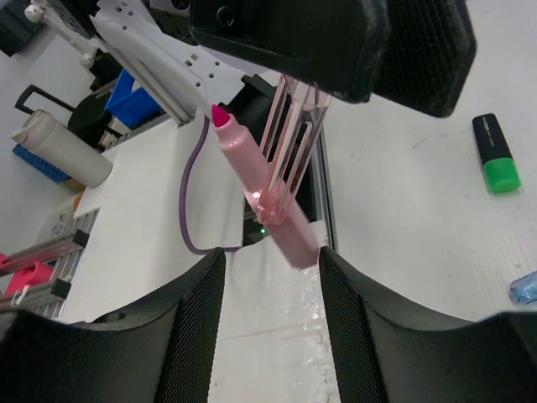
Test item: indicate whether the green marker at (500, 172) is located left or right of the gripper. right
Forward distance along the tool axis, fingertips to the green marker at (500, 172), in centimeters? 15.3
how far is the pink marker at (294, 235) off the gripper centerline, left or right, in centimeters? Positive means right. +0.9
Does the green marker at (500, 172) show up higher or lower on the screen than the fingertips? higher
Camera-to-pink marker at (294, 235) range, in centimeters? 12.4
